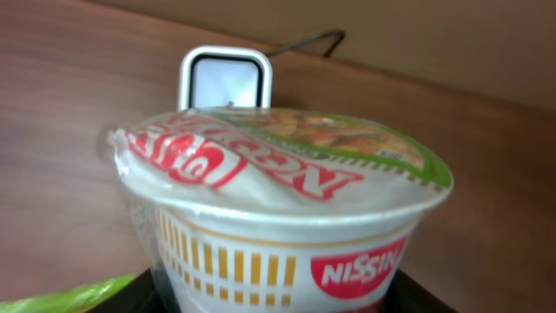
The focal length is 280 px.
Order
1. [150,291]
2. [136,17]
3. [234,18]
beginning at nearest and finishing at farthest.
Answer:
[150,291]
[234,18]
[136,17]

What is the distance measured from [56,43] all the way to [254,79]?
11.23 inches

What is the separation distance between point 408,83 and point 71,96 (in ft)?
1.44

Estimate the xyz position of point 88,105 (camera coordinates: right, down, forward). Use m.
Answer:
(-0.231, -0.061, 0.344)

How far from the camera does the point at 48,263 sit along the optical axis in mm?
295

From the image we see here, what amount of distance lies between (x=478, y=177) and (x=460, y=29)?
0.611 ft

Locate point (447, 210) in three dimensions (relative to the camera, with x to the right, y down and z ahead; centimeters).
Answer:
(21.1, 6.8, 34.2)

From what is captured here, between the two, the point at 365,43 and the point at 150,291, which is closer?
the point at 150,291

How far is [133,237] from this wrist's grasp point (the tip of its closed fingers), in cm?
26.9

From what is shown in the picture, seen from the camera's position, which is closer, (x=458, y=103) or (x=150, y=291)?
(x=150, y=291)

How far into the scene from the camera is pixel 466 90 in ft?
1.24

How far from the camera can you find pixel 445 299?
0.32m

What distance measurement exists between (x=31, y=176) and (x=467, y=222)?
51.6cm

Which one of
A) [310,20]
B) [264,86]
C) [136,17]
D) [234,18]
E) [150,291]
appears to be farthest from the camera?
[136,17]

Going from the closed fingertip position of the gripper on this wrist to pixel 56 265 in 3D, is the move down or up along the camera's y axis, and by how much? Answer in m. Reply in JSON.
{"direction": "down", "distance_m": 0.082}

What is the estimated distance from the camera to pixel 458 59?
32.6 centimetres

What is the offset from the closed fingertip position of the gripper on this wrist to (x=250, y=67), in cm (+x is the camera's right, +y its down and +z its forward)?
(-2.4, -12.1, 18.2)

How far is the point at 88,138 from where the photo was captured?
1.094ft

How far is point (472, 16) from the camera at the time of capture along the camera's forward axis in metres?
0.27

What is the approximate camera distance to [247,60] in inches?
10.92

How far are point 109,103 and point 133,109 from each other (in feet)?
0.10

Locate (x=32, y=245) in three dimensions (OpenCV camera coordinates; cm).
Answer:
(-26.0, 9.6, 29.9)

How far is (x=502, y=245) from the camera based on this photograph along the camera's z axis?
33.6 cm

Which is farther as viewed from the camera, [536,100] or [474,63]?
[536,100]

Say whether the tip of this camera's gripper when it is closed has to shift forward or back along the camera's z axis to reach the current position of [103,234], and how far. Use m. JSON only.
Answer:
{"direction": "forward", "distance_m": 0.212}

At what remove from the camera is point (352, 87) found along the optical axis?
0.38m

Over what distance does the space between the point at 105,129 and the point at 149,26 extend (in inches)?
6.04
